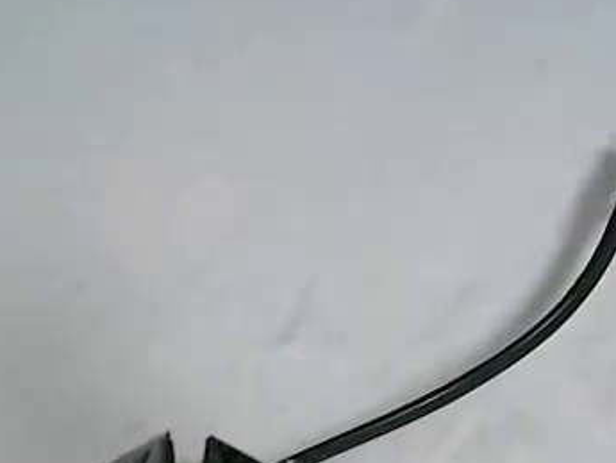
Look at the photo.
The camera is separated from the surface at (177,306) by 213mm.
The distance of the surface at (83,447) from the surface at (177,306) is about 46mm.
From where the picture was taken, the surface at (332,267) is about 226mm away.
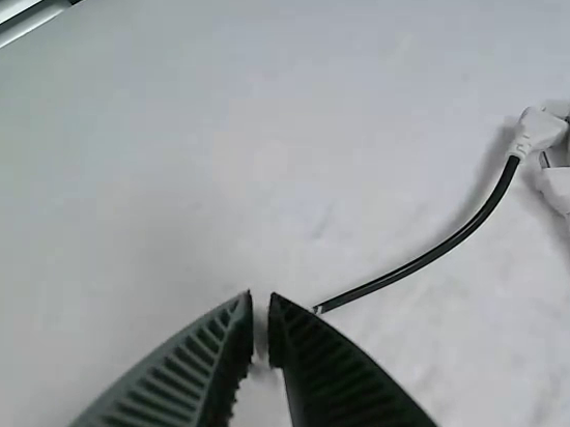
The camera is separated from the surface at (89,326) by 192mm.
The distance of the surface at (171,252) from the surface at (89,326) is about 45mm.
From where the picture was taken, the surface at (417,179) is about 232mm away.
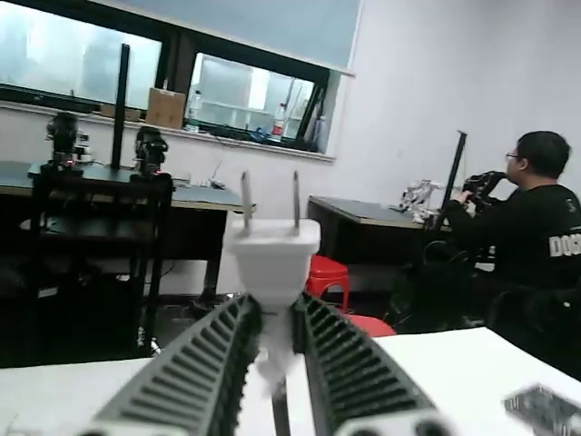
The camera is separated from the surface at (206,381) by 89mm.
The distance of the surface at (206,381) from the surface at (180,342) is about 13mm.
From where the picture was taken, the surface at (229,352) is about 97mm away.
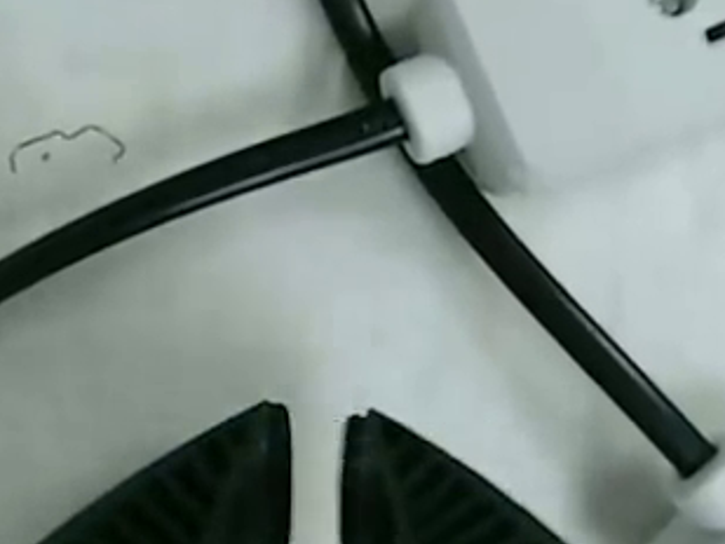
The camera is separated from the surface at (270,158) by 124mm.
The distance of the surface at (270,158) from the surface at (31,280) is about 31mm.
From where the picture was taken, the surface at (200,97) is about 136mm away.
